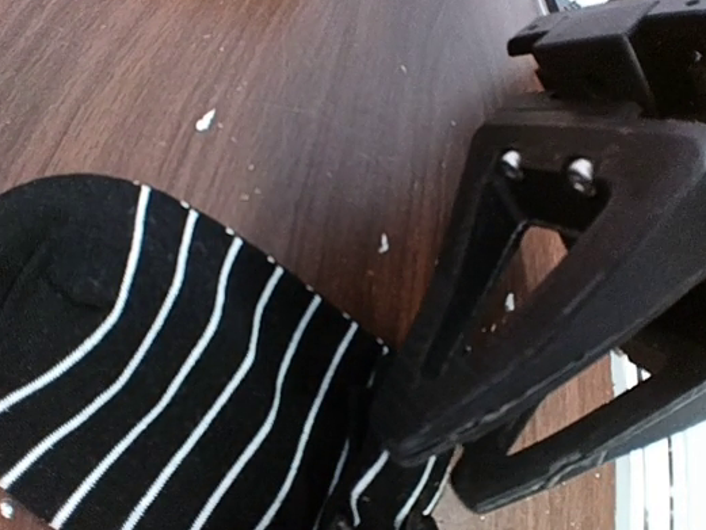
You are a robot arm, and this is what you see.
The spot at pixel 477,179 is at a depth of 0.10 m.
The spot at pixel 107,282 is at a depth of 0.09 m.
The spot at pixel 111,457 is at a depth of 0.08 m.
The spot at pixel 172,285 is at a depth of 0.10 m.
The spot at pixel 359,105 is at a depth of 0.16 m.
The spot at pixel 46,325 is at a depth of 0.08 m.
